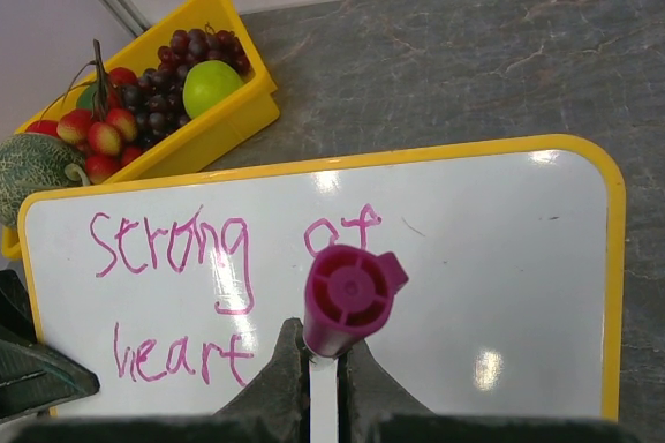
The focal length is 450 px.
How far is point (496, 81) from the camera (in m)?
0.415
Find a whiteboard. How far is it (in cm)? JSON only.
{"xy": [176, 276], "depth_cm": 25.6}
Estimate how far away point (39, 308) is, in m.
0.309
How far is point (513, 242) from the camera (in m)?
0.184
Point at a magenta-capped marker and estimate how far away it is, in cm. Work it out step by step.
Pixel: (353, 285)
Edge pixels: (305, 296), (390, 310)
Size in the image = sqrt((390 - 305)**2 + (310 - 296)**2) = 86 px
Actual size ~ 1.3 cm
Distance = focal length * actual size / size in the image = 450 * 1.3 / 86 = 6.8 cm
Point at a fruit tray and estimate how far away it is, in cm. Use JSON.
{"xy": [248, 110], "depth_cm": 48.4}
